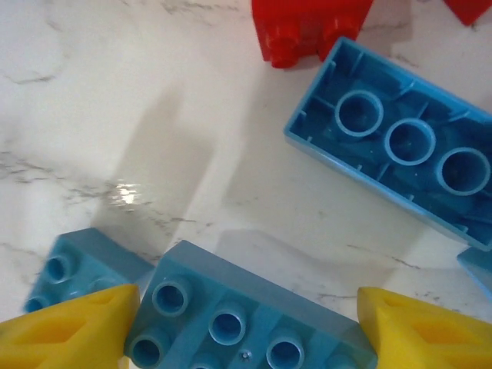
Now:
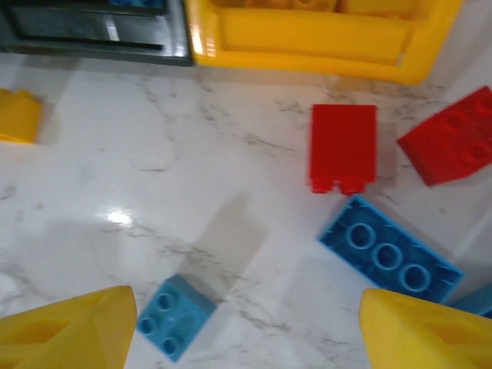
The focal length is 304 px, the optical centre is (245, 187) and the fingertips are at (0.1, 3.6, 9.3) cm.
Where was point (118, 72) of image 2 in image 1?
out of view
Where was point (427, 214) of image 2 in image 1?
[469, 76]
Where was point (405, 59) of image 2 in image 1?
out of view
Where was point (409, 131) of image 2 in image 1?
out of view
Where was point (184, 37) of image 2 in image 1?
out of view
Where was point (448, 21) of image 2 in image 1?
out of view
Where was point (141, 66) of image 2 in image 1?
out of view
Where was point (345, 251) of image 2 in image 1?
[337, 149]
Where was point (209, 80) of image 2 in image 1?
out of view
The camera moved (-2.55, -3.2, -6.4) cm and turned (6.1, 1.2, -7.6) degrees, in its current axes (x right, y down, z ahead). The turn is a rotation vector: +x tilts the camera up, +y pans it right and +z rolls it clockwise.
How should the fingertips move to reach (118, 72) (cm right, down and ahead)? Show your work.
In image 1: out of view, so can't triangulate
Depth ≈ 20.3 cm
Right of the camera = (x − centre x) × depth / focal length = (118 − 245) × 20.3 / 304 = -8.5 cm
Down from the camera = (y − centre y) × depth / focal length = (72 − 187) × 20.3 / 304 = -7.7 cm
From the fingertips = (right, down, depth) − fingertips = (-8.5, -7.7, 20.3) − (0.1, 3.6, 9.3) = (-8.6, -11.3, 11.0) cm
Between the fingers? no
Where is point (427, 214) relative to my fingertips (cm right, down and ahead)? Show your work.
In image 1: (469, 76)
Lens distortion: small
With the camera's turn undone = (469, 76) rotated by (-6.1, -1.2, 7.6) degrees = (464, 141)
Shift in y = 141 − 214 = -73 px
Pixels from centre = 141 − 187 = -46 px
Depth = (focal length × move down − pixels from centre × move ahead) / shift = (304 × (-3.2) − (-46) × (-6.4)) / (-73) = (-972.8 − 294.4) / (-73) = -1267.2 / (-73) = 17.4 cm
Right of the camera = (x − centre x) × depth / focal length = (427 − 245) × 17.4 / 304 = 10.4 cm
Down from the camera = (y − centre y) × depth / focal length = (214 − 187) × 17.4 / 304 = 1.5 cm
From the fingertips = (right, down, depth) − fingertips = (10.4, 1.5, 17.4) − (0.1, 3.6, 9.3) = (10.3, -2.1, 8.1) cm
Between the fingers? no
